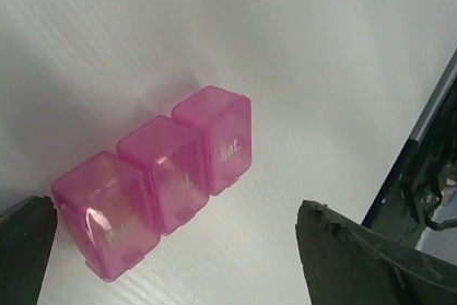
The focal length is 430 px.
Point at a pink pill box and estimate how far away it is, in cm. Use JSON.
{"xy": [219, 113], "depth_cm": 16.5}
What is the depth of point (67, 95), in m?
0.149
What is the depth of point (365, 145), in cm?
31.8
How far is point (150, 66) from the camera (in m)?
0.171
